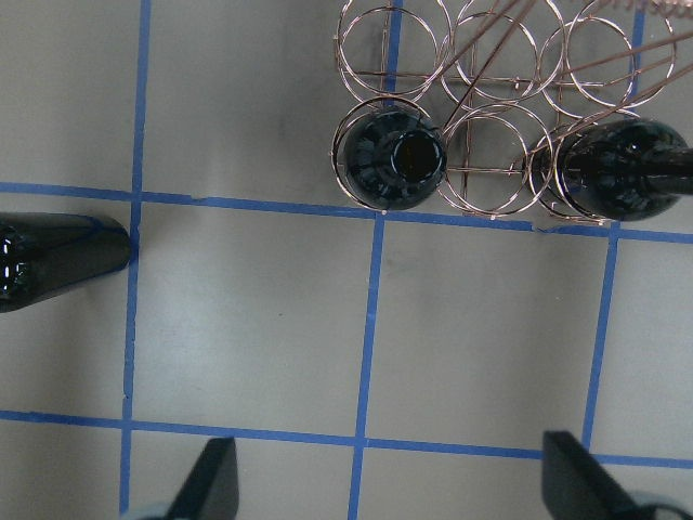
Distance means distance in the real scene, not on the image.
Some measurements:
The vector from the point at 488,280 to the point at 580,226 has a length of 10.6 cm.
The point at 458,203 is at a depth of 50.1 cm.
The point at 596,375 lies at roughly 51.9 cm from the camera.
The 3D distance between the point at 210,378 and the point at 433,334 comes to 23.5 cm.
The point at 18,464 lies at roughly 52.8 cm from the camera.
